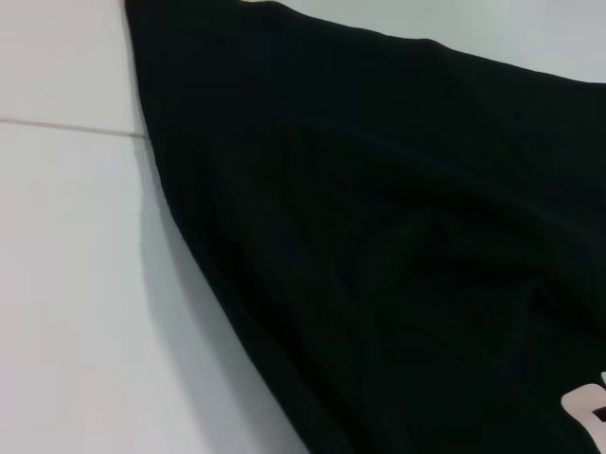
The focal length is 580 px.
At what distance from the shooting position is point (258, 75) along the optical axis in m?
0.387

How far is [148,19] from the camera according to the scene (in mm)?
385

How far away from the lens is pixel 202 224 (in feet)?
0.910

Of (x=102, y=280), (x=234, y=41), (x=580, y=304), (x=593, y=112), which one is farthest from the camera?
(x=593, y=112)

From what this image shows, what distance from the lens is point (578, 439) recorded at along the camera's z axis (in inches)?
10.90

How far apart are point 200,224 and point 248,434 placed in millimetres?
105

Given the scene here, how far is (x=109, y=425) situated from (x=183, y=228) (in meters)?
0.102

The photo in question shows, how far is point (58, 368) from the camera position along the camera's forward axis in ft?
0.670

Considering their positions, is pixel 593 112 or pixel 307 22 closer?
pixel 307 22

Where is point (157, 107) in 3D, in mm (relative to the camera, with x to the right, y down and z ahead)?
(-78, -69, 325)

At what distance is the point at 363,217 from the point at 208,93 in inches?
4.74

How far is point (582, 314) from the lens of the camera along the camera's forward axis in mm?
339

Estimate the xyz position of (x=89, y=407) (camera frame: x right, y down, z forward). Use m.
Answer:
(-0.071, 0.060, 0.198)

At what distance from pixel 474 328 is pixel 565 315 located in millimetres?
73

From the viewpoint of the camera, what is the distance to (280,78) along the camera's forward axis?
0.396 meters

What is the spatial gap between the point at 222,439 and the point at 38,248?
108mm

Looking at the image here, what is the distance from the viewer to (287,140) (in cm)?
34.3

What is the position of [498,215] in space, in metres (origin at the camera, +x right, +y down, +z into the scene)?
(0.128, -0.010, 0.367)

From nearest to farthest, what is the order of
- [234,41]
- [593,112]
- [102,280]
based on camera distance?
[102,280] < [234,41] < [593,112]

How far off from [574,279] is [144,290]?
249mm

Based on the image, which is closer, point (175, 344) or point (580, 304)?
point (175, 344)

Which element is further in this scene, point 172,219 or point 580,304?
point 580,304

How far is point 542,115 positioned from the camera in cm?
52.2
